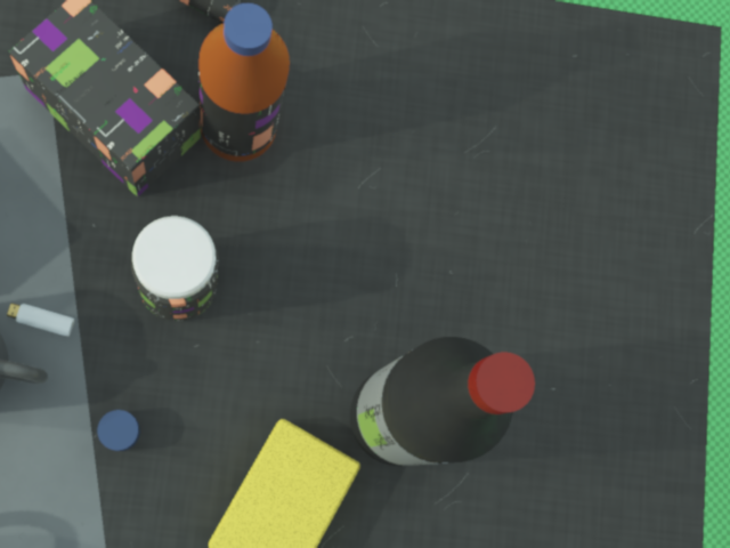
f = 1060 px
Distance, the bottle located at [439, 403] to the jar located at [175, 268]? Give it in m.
about 0.220 m

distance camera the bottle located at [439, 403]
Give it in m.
about 0.598 m

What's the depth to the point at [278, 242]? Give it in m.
about 0.837 m

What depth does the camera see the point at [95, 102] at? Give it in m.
about 0.756 m

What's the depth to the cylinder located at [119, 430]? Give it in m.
about 0.768 m

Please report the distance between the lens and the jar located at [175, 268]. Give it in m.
about 0.714 m

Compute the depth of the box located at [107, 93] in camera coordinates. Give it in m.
about 0.759 m

